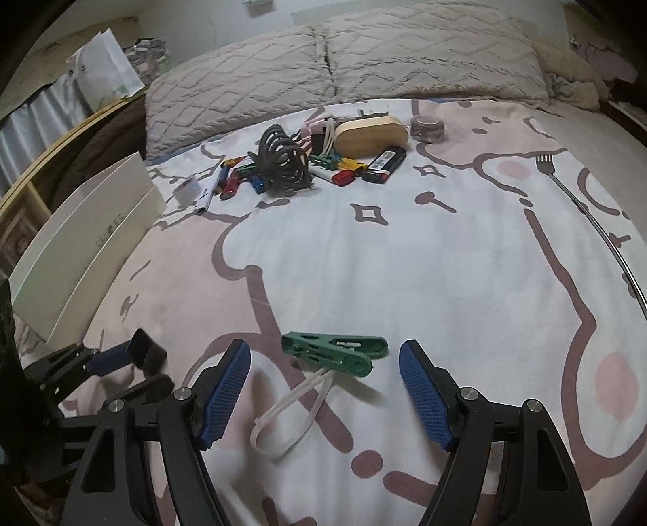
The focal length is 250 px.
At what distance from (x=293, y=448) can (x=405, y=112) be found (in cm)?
42.7

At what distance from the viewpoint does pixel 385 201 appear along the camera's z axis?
0.659ft

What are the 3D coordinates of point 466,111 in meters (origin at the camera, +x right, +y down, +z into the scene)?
(0.232, -0.275, 0.293)

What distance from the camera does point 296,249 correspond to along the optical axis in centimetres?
18.3

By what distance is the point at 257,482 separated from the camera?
85mm

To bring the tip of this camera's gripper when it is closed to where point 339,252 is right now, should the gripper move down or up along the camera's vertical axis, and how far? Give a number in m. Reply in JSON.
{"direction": "up", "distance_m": 0.054}

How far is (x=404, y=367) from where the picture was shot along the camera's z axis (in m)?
0.106

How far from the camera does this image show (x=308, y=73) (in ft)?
1.665

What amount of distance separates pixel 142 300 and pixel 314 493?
0.748ft

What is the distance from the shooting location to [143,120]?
1.900 ft

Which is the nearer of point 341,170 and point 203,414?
point 203,414

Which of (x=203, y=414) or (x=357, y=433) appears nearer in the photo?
(x=203, y=414)

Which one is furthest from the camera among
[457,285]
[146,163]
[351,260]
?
[146,163]

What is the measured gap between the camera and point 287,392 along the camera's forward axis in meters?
0.116

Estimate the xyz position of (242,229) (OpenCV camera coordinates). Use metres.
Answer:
(-0.078, -0.046, 0.221)

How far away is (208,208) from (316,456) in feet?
0.965

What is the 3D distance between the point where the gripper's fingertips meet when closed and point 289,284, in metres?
0.052

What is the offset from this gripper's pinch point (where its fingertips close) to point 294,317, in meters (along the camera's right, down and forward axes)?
(-0.019, -0.014, 0.016)

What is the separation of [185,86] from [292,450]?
915 millimetres

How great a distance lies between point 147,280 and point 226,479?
0.712ft

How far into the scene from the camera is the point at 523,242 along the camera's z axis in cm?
13.8

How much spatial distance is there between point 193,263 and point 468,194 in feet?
0.844

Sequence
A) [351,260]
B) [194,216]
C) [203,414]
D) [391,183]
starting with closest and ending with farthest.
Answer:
[203,414] < [351,260] < [391,183] < [194,216]

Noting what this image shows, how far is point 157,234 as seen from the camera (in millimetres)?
288

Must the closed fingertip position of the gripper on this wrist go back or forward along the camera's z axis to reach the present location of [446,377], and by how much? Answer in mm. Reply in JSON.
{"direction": "back", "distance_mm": 49}

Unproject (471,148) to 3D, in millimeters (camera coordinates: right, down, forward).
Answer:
(181, -162, 241)
